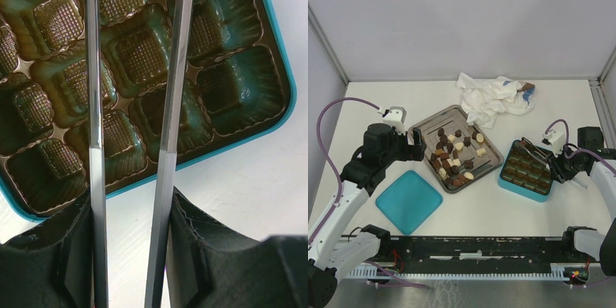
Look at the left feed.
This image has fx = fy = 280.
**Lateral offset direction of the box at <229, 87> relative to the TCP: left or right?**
Right

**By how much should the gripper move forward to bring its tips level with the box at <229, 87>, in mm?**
77 mm

